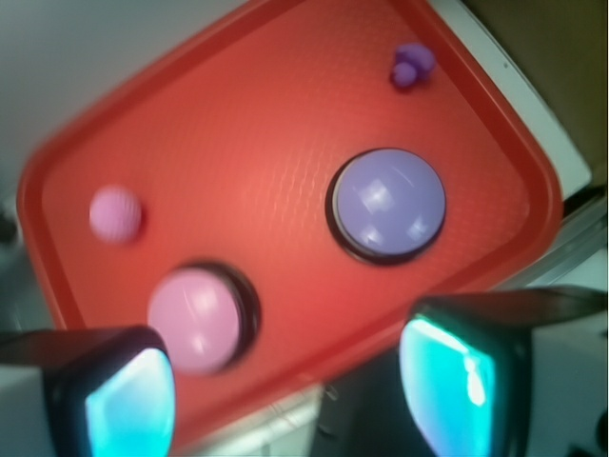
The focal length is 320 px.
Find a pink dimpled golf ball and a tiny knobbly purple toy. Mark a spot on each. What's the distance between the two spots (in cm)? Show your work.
Pink dimpled golf ball: pixel (115, 214), depth ≈ 25.1 cm
Tiny knobbly purple toy: pixel (411, 66), depth ≈ 23.4 cm
Difference across the image ≈ 26.1 cm
Depth difference = 25.1 - 23.4 = 1.7 cm
Distance = √(difference across the image² + depth difference²) = √(26.1² + 1.7²) = 26.2 cm
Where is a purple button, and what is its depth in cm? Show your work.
Position in the image: (388, 203)
Opposite edges: (343, 237), (433, 169)
Span in the image = √((433 - 343)² + (237 - 169)²) = 113 px
Real span ≈ 7.7 cm
Distance = focal length × real span / span in the image = 320 × 7.7 / 113 = 21.8 cm
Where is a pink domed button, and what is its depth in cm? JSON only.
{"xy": [196, 319], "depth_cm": 22.0}
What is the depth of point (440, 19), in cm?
24.0
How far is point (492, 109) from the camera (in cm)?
23.1
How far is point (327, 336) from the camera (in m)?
0.241
